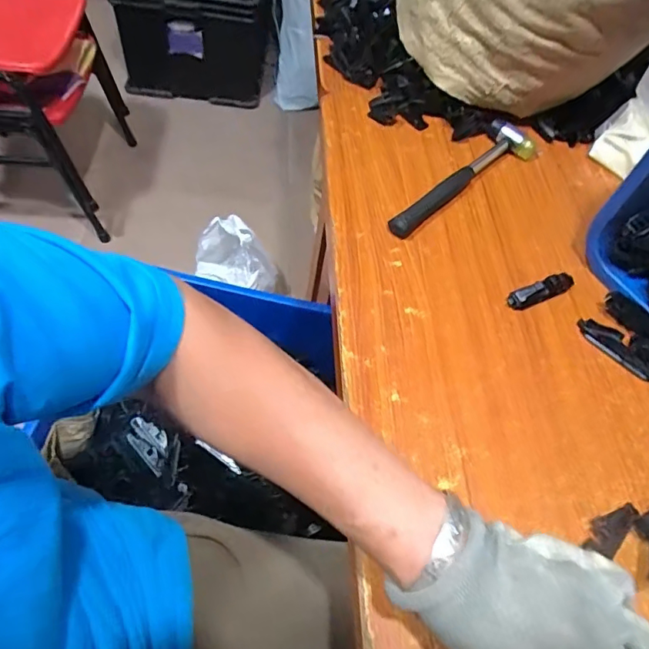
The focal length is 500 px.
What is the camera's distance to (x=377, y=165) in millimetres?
592

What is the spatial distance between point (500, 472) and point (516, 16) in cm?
46.4

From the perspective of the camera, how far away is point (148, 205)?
1.299 metres

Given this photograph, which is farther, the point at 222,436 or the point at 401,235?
the point at 401,235

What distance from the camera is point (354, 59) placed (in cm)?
68.6

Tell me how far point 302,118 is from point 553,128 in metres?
1.058

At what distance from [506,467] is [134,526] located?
311mm

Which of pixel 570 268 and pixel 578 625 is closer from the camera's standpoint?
pixel 578 625

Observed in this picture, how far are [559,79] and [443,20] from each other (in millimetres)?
157

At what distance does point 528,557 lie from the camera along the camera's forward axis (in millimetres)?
285

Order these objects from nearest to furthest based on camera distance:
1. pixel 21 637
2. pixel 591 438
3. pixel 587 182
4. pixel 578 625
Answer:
pixel 21 637, pixel 578 625, pixel 591 438, pixel 587 182

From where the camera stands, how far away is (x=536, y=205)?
1.903ft

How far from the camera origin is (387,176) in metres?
0.581

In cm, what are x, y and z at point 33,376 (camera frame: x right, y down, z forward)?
(-12.5, 2.2, 21.5)

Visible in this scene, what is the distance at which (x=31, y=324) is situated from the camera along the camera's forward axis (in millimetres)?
210

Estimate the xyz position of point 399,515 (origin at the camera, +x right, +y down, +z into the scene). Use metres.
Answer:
(0.043, 0.110, 0.288)

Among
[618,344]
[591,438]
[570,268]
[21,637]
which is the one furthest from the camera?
[570,268]

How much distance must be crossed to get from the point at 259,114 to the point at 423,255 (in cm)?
129.2

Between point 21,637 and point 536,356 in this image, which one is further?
point 536,356

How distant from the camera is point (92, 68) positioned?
1.148 meters

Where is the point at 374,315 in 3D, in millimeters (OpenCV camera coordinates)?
(46, -8, 461)

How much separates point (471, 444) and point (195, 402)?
22.6 centimetres

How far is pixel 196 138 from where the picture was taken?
1.492 meters
